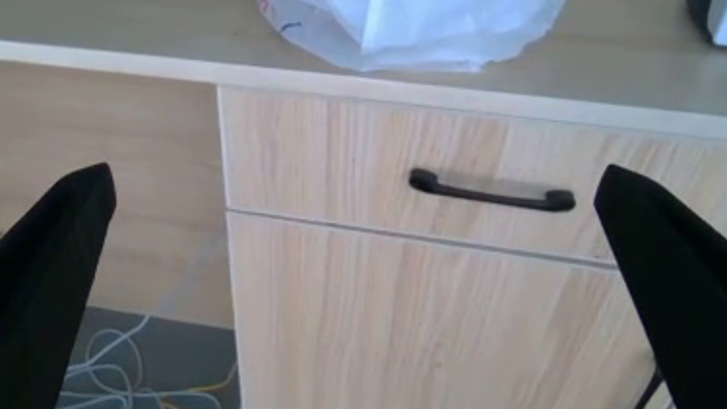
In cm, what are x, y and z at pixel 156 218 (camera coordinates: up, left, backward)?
(-2.7, 37.0, -111.8)

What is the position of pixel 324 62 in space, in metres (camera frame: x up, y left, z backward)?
(0.096, 0.027, -0.440)

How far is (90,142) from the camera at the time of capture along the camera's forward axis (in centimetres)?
102.3

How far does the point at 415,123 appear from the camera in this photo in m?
0.449

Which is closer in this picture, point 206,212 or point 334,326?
point 334,326

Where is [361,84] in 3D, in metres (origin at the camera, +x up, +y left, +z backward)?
(0.079, 0.001, -0.429)

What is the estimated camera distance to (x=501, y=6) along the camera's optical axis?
1.297 feet

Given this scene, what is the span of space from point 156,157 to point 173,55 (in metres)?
0.623

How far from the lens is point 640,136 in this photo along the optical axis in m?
0.433

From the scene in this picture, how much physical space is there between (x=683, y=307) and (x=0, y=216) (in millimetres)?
1300

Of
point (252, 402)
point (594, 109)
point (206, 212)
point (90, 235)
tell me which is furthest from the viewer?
point (206, 212)

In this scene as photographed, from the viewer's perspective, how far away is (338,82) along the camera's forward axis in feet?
1.412

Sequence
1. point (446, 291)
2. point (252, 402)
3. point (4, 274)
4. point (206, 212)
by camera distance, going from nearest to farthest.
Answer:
point (4, 274), point (446, 291), point (252, 402), point (206, 212)

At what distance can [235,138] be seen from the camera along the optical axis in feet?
1.559

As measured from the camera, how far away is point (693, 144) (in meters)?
0.433

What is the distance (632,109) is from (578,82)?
0.132ft

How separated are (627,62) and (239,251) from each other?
336mm

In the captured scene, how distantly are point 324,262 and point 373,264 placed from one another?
0.041m

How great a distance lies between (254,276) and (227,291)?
680mm

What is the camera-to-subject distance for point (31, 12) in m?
0.483

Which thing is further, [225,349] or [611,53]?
[225,349]

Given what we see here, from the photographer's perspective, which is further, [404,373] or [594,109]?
[404,373]

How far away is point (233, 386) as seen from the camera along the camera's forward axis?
1186 mm
